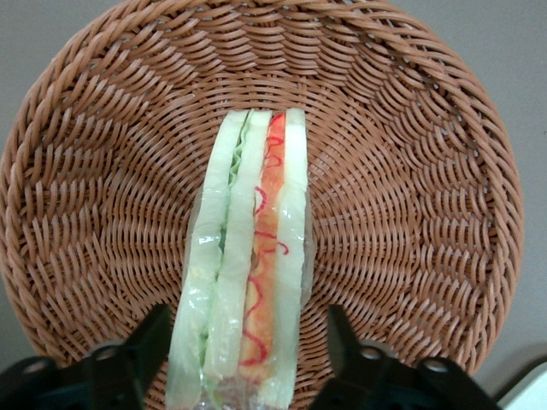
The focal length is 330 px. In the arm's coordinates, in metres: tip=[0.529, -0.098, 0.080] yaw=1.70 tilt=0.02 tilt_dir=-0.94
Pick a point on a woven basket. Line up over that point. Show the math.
Woven basket: pixel (410, 214)
Going straight down, the gripper lands at: (251, 315)
Error right in the picture ≈ 0.102 m
Error up in the picture ≈ 0.037 m
Picture right, in the arm's axes = (cos(yaw), sin(yaw)) = (cos(1.70), sin(1.70)) = (-0.129, 0.992)
Picture up, in the arm's axes = (-sin(yaw), cos(yaw)) = (-0.992, -0.129)
Move = error right · picture right + error up · picture up = 0.102 · (-0.129, 0.992) + 0.037 · (-0.992, -0.129) = (-0.050, 0.096) m
New position = tip + move = (0.529, -0.098) + (-0.050, 0.096) = (0.479, -0.002) m
Length of the move = √((-0.050)² + 0.096²) = 0.108 m
Lined up before moving (within 0.02 m)? 0.108 ≥ 0.02, so no
